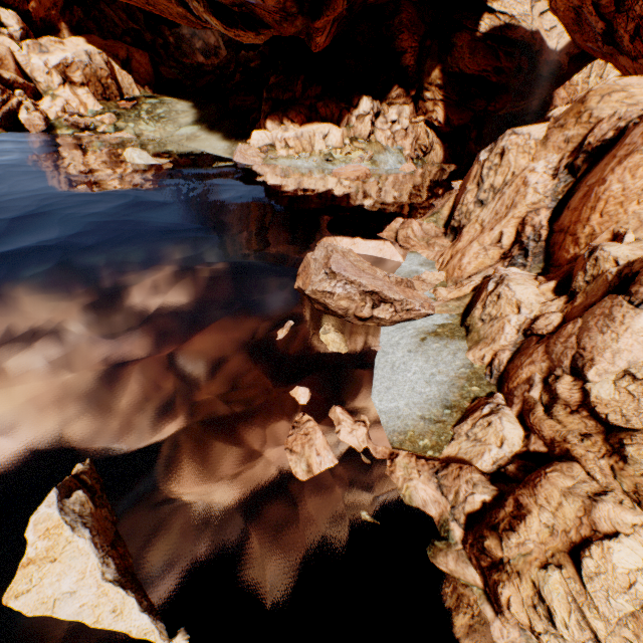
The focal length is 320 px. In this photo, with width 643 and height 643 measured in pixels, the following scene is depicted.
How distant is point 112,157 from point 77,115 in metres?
16.2

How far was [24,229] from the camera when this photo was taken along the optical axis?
1667 centimetres

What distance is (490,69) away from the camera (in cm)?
3756

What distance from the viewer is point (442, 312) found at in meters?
12.7

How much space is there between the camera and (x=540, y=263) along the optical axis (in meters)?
11.8

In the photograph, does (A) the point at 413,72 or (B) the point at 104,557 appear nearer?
(B) the point at 104,557

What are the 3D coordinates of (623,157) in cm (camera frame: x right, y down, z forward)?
(878, -478, 935)

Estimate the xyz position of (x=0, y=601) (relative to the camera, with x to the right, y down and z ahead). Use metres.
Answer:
(-5.43, 4.73, 5.44)

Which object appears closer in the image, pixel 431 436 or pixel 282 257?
pixel 431 436

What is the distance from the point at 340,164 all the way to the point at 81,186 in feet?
81.4

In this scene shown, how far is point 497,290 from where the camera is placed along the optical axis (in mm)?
10438

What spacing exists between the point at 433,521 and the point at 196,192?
25265 millimetres

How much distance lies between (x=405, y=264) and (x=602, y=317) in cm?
1080

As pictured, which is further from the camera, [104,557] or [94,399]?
[94,399]

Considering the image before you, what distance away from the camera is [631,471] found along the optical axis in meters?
5.56

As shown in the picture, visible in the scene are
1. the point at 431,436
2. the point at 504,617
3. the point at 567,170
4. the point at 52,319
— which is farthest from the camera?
the point at 567,170

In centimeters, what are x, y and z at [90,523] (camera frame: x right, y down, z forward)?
(-424, 372, 591)

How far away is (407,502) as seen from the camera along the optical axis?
24.1ft

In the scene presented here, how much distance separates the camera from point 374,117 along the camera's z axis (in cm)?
4062

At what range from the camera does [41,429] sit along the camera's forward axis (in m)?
7.96

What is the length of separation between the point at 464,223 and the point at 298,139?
2602 cm

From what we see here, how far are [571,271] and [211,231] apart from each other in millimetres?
16933

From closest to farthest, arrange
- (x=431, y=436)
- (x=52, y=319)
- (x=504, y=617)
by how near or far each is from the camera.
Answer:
(x=504, y=617), (x=431, y=436), (x=52, y=319)
